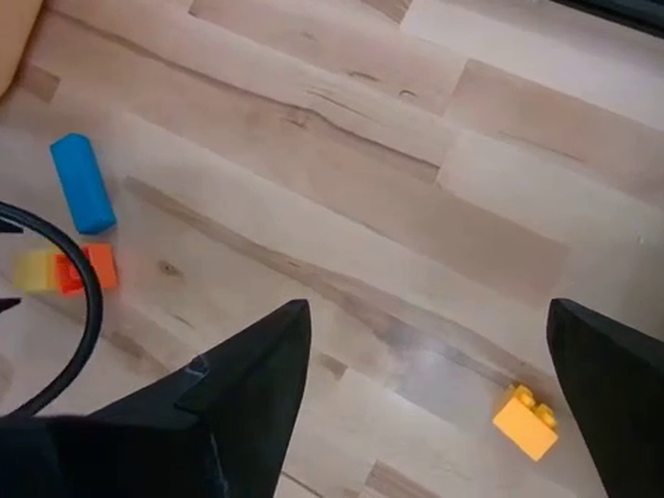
(1) If I'm facing the camera, should I look to my left or right of the orange block seen at (97, 251) to find the yellow block seen at (524, 421)? Return JSON.
Solution: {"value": "left"}
(2) In the camera image, which way should you move to go from the orange block seen at (97, 251) toward the yellow block seen at (524, 421), left or right? Return JSON.
Solution: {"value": "right"}
(3) If paint floods the photo upward from the bottom, does the orange block seen at (97, 251) stay clear of it longer than the yellow block seen at (524, 421)? Return JSON.
Solution: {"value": "yes"}
(4) If this photo were flipped upside down, would the yellow block seen at (524, 421) appear below the orange block seen at (97, 251)? Return JSON.
Solution: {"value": "no"}
